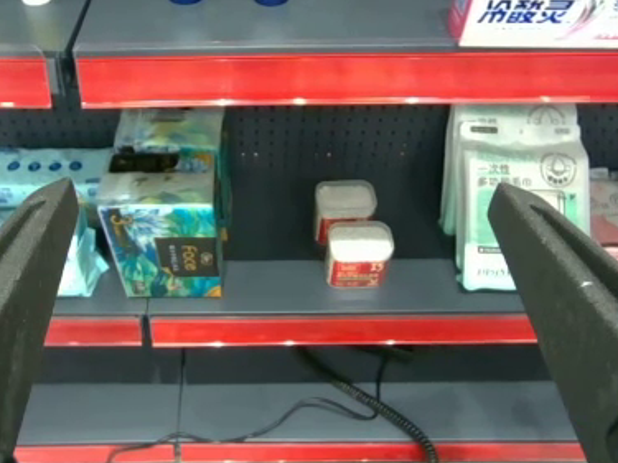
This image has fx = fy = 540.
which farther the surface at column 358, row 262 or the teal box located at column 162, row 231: the surface at column 358, row 262
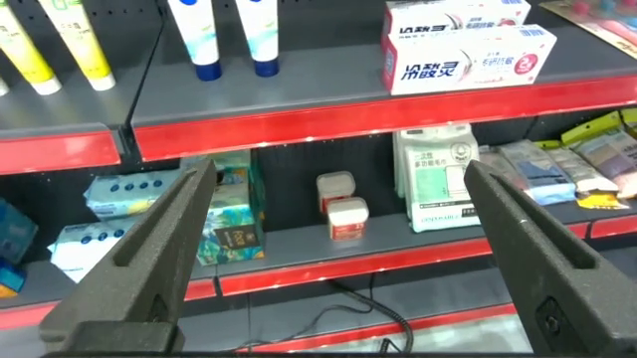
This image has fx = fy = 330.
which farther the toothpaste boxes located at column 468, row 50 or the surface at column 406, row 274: the surface at column 406, row 274
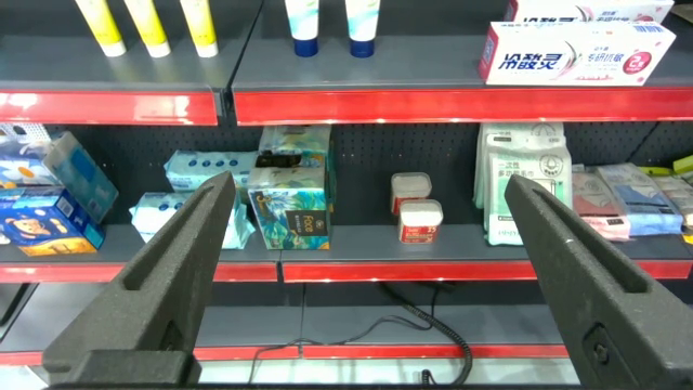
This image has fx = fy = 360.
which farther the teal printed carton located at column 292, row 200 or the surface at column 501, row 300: the surface at column 501, row 300
